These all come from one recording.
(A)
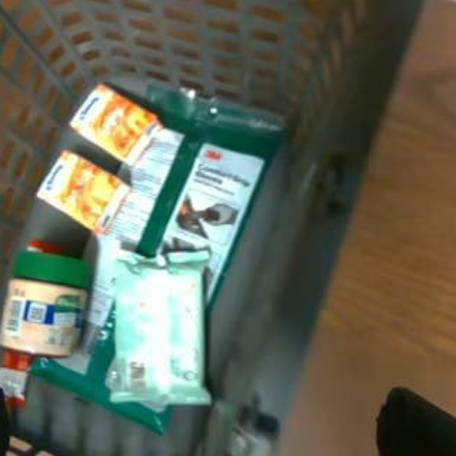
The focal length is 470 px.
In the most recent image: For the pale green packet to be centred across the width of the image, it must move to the right.
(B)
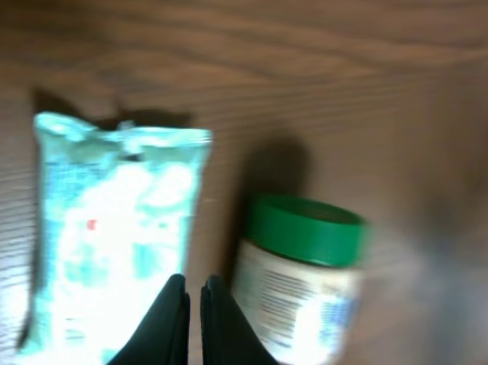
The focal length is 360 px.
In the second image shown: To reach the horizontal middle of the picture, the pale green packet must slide right.
